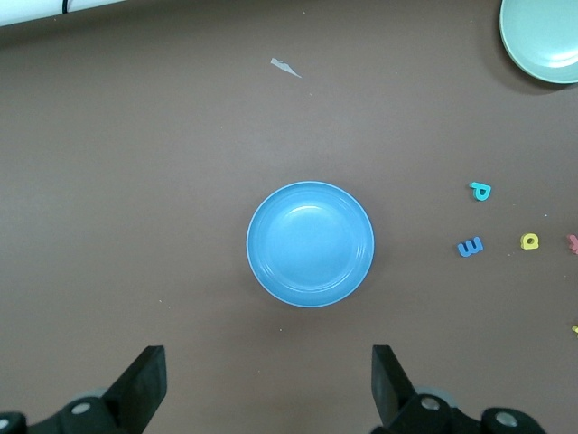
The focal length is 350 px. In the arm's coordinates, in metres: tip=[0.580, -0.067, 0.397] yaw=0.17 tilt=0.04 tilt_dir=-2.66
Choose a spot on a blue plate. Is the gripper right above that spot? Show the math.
Blue plate: pixel (310, 245)
Spot straight below the gripper: (295, 234)
Gap right in the image ≈ 0.022 m
Gap up in the image ≈ -0.017 m
Image right, in the arm's axes = (cos(yaw), sin(yaw)) = (cos(0.17), sin(0.17)) = (0.986, 0.169)
Image up, in the arm's axes = (-sin(yaw), cos(yaw)) = (-0.169, 0.986)
Move = gap right · image right + gap up · image up = 0.022 · (0.986, 0.169) + (-0.017) · (-0.169, 0.986) = (0.025, -0.013) m
Target = tip + move = (0.580, -0.067) + (0.025, -0.013) = (0.605, -0.080) m
Distance to move = √(0.025² + (-0.013)²) = 0.028 m
Lined up (within 0.02 m)? 0.028 ≥ 0.02, so no
